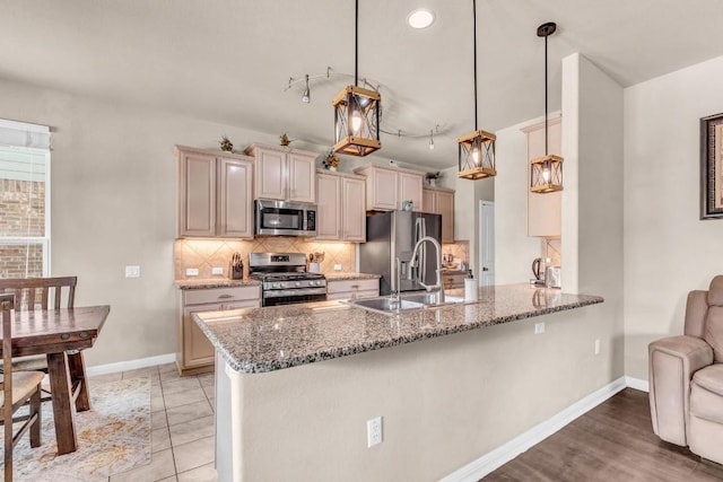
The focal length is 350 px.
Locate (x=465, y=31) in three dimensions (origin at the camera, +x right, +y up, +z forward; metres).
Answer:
(0.70, 1.41, 2.38)

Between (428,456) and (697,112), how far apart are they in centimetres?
334

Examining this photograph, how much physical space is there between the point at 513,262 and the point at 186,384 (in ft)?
11.9

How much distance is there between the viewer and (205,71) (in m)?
2.92

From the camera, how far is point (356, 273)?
4914 mm

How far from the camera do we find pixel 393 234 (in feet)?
14.8

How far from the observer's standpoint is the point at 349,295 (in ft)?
14.5

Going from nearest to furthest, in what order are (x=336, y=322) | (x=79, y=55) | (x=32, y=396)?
1. (x=336, y=322)
2. (x=32, y=396)
3. (x=79, y=55)

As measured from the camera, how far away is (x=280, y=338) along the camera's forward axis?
1.40 metres

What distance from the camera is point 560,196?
3004 millimetres

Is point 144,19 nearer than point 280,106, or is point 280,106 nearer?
point 144,19

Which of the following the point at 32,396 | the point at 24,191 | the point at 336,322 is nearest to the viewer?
the point at 336,322

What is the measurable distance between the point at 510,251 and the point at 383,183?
185 cm

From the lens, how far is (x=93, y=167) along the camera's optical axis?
3.51m

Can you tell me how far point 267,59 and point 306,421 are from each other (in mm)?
2546

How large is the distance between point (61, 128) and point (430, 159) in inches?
178

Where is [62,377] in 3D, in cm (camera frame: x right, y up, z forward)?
(-184, -84, 217)

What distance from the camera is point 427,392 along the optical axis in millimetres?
1745

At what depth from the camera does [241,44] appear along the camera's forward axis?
2531mm

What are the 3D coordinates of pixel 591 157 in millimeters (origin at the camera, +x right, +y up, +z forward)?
(1844, 670, 2836)

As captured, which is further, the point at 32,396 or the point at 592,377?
the point at 592,377

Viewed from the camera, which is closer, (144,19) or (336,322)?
(336,322)

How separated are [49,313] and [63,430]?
2.70 feet
